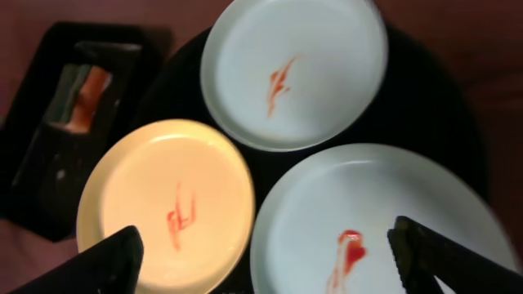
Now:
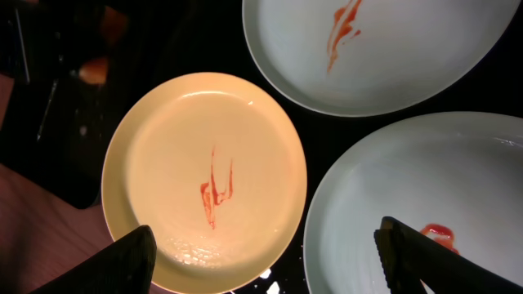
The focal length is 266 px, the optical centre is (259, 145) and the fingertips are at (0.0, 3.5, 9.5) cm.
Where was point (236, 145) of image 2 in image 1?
[198, 178]
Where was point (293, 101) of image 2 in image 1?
[242, 140]
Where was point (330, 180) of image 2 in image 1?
[271, 202]
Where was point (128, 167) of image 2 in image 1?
[103, 202]
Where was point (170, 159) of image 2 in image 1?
[141, 193]
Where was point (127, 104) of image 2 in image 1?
[106, 147]
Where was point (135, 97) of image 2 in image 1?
[112, 142]
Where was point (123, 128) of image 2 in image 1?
[99, 170]
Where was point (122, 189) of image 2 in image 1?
[97, 222]
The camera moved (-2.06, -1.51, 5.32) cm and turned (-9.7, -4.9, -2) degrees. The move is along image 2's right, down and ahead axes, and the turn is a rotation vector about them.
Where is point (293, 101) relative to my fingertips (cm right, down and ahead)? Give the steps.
Match in image 1: (242, 140)
Lens distortion: small
Corrected for the turn = (242, 140) rotated by (9.7, 4.9, 2) degrees = (266, 94)
Shift in x = 266 - 293 = -27 px
Pixels from centre = 266 - 259 = 7 px
Depth = (focal length * move right - pixels from centre * move ahead) / shift = (266 * (-2.06) - 7 * 5.32) / (-27) = (-547.96 - 37.24) / (-27) = -585.2 / (-27) = 21.7 cm
Right of the camera = (x - centre x) * depth / focal length = (293 - 259) * 21.7 / 266 = 2.8 cm
Down from the camera = (y - centre y) * depth / focal length = (101 - 145) * 21.7 / 266 = -3.6 cm
From the fingertips = (right, down, depth) - fingertips = (2.8, -3.6, 21.7) - (0.0, 3.5, 9.5) = (2.8, -7.1, 12.2) cm
Between the fingers? no
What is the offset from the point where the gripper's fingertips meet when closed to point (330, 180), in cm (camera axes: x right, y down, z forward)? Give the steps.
Match in image 1: (271, 202)
Lens distortion: small
Corrected for the turn = (271, 202) rotated by (9.7, 4.9, 2) degrees = (292, 157)
Shift in x = 292 - 330 = -38 px
Pixels from centre = 292 - 259 = 33 px
Depth = (focal length * move right - pixels from centre * move ahead) / shift = (266 * (-2.06) - 33 * 5.32) / (-38) = (-547.96 - 175.56) / (-38) = -723.52 / (-38) = 19.0 cm
Right of the camera = (x - centre x) * depth / focal length = (330 - 259) * 19.0 / 266 = 5.1 cm
Down from the camera = (y - centre y) * depth / focal length = (180 - 145) * 19.0 / 266 = 2.5 cm
From the fingertips = (right, down, depth) - fingertips = (5.1, 2.5, 19.0) - (0.0, 3.5, 9.5) = (5.1, -1.0, 9.5) cm
Between the fingers? no
